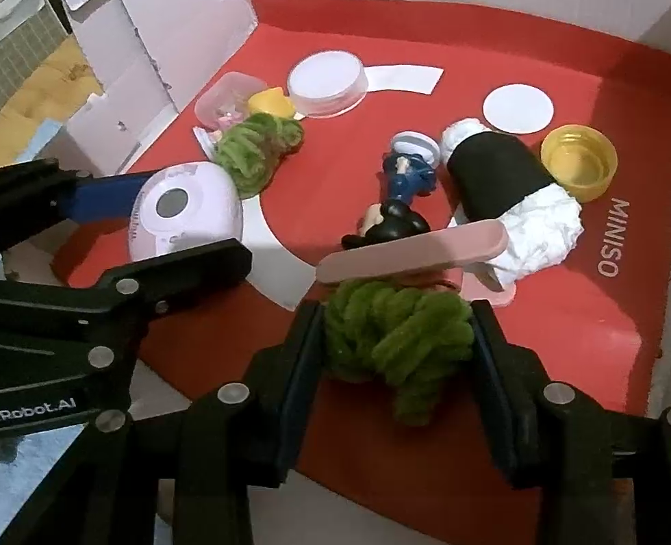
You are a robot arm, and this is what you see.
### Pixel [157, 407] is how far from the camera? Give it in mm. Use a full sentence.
The distance between the lens and pixel [157, 407] is 138 millimetres.

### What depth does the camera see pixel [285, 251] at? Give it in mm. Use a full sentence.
Along the camera's viewing axis, pixel [285, 251] is 162 millimetres out.

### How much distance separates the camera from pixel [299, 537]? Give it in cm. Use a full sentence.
Pixel [299, 537] is at a depth of 10.9 centimetres.

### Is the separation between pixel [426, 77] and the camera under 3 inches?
No.

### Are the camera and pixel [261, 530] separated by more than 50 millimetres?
Yes.

